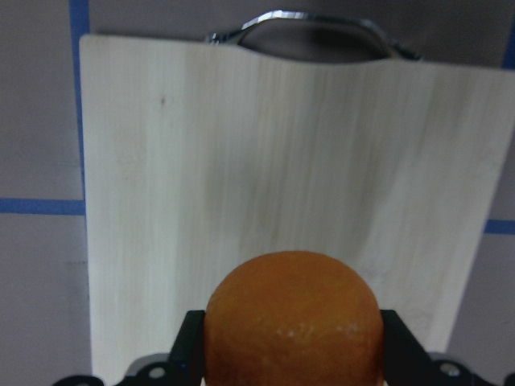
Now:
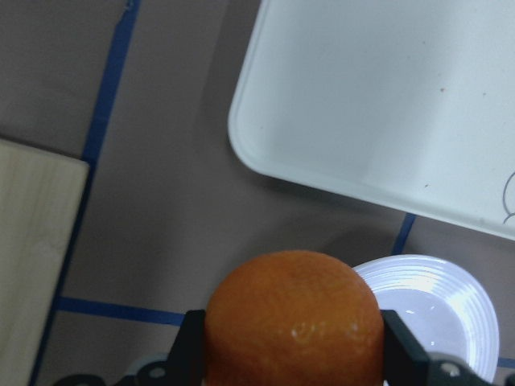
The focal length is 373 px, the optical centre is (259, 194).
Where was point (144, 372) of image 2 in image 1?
on the gripper
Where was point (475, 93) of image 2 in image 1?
out of view
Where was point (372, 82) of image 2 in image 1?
out of view
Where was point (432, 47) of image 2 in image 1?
out of view
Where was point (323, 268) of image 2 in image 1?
moved
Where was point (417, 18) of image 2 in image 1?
out of view
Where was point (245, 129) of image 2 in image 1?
out of view
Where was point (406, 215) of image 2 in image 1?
out of view
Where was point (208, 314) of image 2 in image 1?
on the gripper
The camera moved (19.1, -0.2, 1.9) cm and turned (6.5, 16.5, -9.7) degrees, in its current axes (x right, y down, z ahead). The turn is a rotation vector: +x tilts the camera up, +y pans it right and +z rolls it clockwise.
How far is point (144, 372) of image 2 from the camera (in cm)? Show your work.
In image 1: it moves with the camera, so can't triangulate
Depth: about 10.6 cm
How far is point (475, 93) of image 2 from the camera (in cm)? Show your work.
In image 1: out of view, so can't triangulate
Depth: about 29.2 cm
